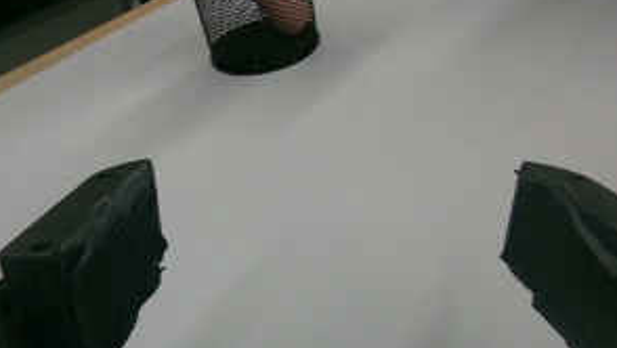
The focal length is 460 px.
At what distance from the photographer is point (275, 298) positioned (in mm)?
173

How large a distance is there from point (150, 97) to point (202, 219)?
14.3 centimetres

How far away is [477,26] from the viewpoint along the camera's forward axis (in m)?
0.32

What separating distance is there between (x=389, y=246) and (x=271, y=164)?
0.08 metres

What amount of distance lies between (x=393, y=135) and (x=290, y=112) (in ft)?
0.22

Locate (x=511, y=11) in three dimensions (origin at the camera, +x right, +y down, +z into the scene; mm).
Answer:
(145, -116, 334)

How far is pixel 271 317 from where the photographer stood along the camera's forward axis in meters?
0.17

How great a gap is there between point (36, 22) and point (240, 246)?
1.77 metres

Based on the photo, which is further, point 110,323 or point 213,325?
point 213,325

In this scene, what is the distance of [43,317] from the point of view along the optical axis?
2.73 inches

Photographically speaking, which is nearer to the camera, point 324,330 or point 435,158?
point 324,330

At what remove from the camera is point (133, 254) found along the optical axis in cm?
9.0

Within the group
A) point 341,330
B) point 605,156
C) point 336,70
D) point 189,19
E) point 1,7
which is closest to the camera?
point 341,330

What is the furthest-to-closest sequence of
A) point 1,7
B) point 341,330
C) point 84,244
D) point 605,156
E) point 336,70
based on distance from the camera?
point 1,7
point 336,70
point 605,156
point 341,330
point 84,244

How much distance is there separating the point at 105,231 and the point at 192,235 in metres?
0.13

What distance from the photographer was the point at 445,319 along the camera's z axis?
154 millimetres

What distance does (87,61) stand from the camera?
0.39m

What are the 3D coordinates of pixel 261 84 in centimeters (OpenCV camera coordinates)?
(-3.2, -5.9, 30.8)

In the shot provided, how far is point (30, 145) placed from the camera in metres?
0.30

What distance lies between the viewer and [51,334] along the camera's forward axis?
70 mm

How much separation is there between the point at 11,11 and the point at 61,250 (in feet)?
6.07

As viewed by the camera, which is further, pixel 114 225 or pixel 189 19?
pixel 189 19

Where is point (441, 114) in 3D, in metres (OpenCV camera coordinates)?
(0.072, -0.032, 0.250)
